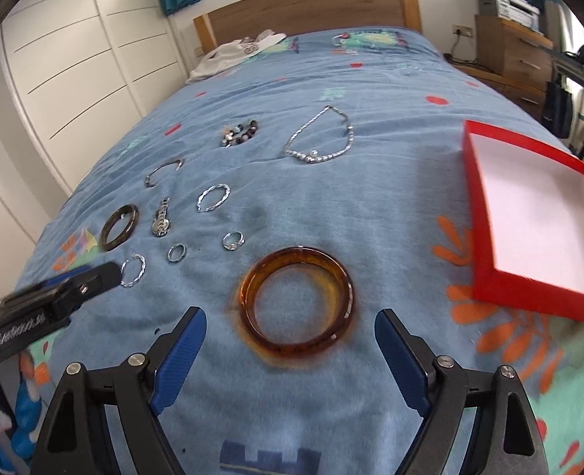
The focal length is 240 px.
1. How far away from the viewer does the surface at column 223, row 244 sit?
Roughly 20.3 cm
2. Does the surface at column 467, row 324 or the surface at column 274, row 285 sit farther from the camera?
The surface at column 274, row 285
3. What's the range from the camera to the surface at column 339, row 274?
Roughly 15.5 cm
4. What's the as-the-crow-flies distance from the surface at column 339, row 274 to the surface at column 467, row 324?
Roughly 9.2 cm
